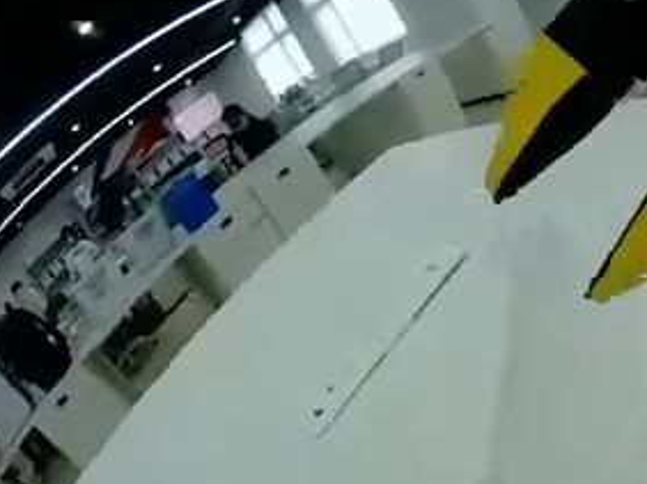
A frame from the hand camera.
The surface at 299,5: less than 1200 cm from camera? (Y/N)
Y
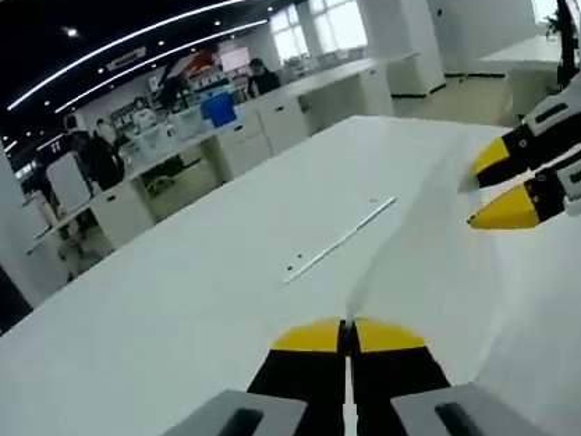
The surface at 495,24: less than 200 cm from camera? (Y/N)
N
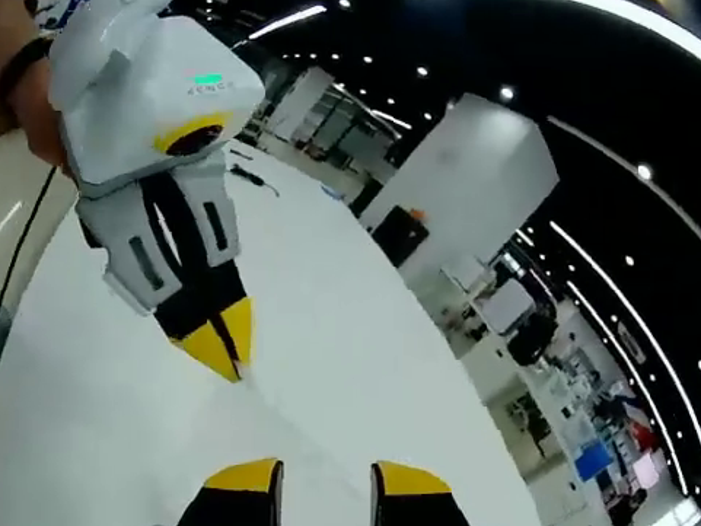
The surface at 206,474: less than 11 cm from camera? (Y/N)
N
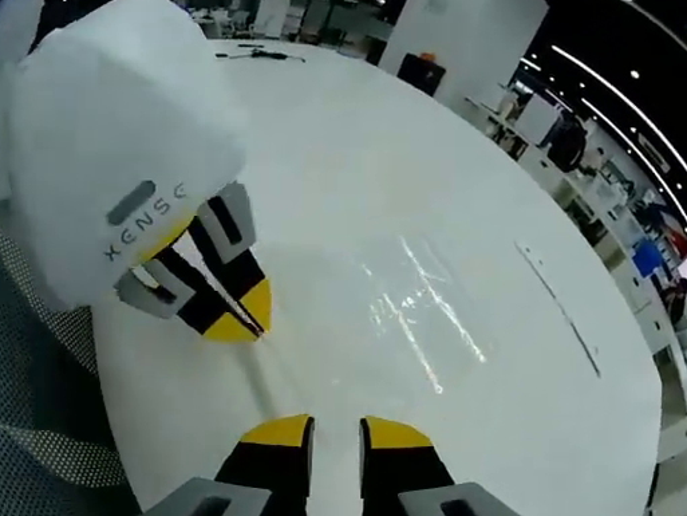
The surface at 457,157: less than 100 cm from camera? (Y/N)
Y
